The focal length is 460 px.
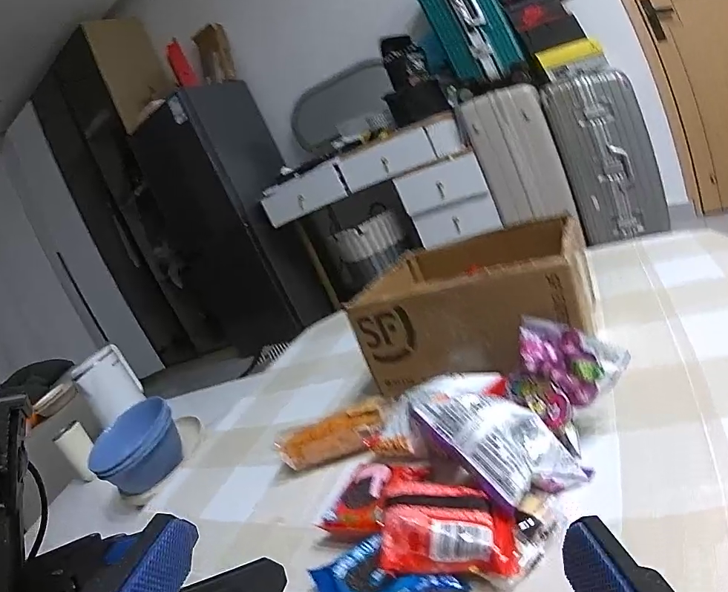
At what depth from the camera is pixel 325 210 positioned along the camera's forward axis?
7.365ft

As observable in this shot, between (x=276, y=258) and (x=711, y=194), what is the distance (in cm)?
234.2

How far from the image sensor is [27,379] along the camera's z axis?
1668 mm

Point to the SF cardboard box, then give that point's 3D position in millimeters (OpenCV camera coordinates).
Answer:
(476, 302), at (89, 4, 356)

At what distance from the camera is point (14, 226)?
3.013 m

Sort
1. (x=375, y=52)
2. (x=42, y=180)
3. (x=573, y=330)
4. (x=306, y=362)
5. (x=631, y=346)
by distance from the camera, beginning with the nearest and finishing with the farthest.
(x=573, y=330), (x=631, y=346), (x=306, y=362), (x=375, y=52), (x=42, y=180)

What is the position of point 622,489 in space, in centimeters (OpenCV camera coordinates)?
(16.2, 11.3, 23.1)

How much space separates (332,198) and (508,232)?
170.9 cm

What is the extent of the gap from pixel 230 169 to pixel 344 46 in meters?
0.923

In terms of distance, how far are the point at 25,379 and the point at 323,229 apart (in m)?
1.647

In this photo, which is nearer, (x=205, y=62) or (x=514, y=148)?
(x=514, y=148)

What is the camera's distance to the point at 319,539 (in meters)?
0.306

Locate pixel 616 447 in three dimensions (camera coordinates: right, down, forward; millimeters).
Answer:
(174, 96, 266)

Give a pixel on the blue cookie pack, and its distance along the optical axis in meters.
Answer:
(375, 589), 0.215 meters

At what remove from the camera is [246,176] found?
2.374 metres

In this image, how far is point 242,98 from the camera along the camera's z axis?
2474 millimetres

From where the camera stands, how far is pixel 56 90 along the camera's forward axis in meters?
2.515

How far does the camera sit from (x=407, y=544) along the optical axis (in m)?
0.211

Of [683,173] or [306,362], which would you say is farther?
[683,173]
